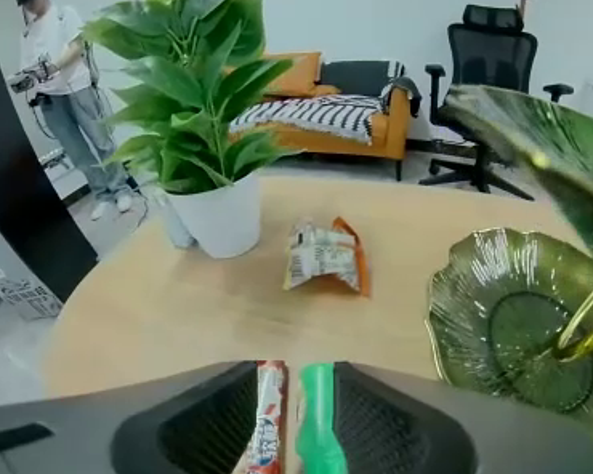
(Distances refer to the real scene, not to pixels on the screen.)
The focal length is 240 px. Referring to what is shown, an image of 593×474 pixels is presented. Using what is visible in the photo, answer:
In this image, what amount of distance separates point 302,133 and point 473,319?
4.530 feet

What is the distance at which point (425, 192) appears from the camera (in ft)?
1.203

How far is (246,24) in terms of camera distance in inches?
6.54

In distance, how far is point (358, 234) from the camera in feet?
0.988

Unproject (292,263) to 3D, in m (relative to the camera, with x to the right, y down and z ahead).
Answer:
(-0.004, 0.026, 0.235)

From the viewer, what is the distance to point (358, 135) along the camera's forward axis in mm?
1218

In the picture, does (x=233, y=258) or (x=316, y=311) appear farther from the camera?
(x=233, y=258)

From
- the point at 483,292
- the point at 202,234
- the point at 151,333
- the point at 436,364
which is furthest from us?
the point at 202,234

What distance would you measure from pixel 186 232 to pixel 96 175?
1.616 meters

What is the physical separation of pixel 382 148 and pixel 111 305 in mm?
1331

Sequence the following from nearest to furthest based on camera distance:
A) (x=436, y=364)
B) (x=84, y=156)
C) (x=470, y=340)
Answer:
(x=436, y=364), (x=470, y=340), (x=84, y=156)

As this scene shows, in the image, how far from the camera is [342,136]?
127.3 centimetres

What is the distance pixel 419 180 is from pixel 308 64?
1125 millimetres

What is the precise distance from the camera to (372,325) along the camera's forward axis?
0.662ft

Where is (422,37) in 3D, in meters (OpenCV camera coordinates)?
(0.850, -1.354, 1.263)

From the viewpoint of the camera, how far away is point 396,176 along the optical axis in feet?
4.491

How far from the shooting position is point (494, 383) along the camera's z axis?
0.132 meters

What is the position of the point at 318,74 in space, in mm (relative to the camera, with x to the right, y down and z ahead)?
(162, -1205, 1598)

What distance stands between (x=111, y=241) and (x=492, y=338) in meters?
1.643

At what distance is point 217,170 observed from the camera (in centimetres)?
21.5

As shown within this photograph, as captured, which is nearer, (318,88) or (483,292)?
(483,292)

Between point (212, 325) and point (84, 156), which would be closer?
point (212, 325)

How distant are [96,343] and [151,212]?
1425mm
